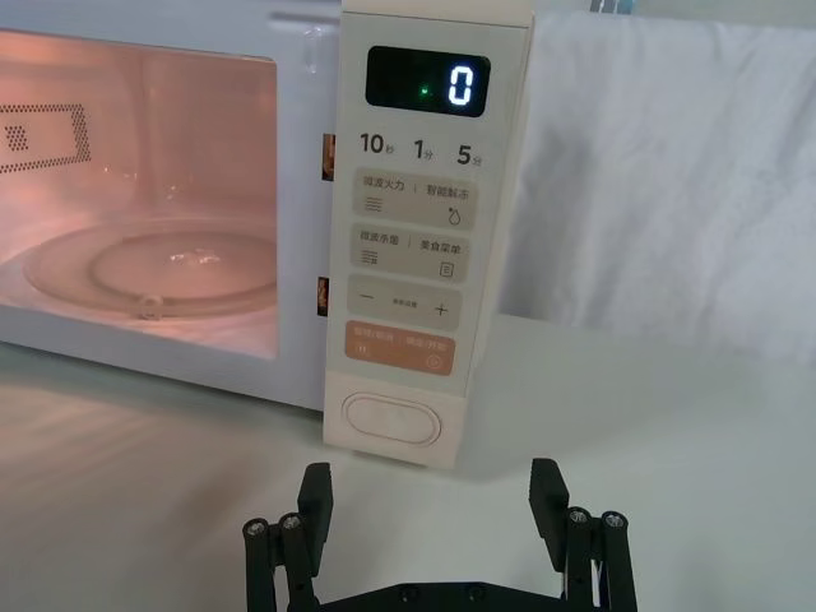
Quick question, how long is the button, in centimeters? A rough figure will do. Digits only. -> 6
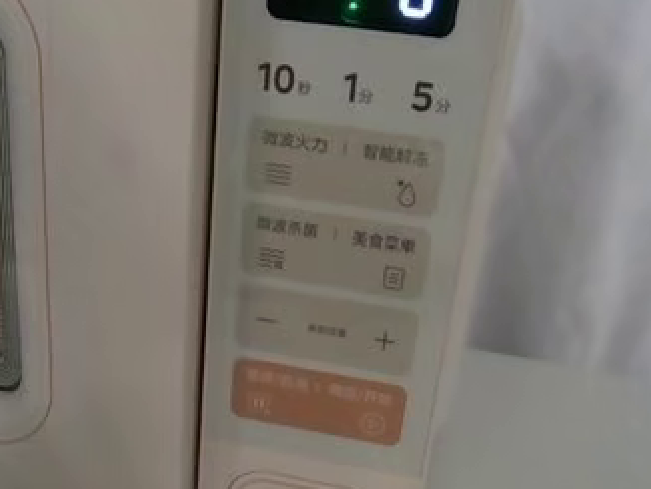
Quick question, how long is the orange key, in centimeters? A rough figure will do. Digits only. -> 6
